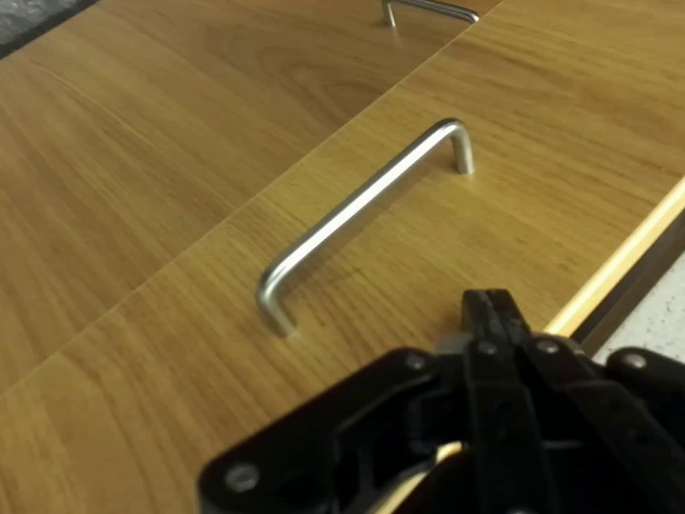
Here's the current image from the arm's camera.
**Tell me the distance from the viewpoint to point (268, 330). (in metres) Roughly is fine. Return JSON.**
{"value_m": 0.24}

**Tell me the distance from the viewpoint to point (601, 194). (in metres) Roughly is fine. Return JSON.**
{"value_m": 0.22}

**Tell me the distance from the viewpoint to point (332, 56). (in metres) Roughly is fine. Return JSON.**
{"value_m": 0.44}

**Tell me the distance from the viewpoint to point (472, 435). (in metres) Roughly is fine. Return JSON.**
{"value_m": 0.09}

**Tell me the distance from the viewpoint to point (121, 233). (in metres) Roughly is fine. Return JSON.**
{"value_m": 0.39}

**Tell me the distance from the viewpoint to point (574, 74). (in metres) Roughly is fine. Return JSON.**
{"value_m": 0.27}

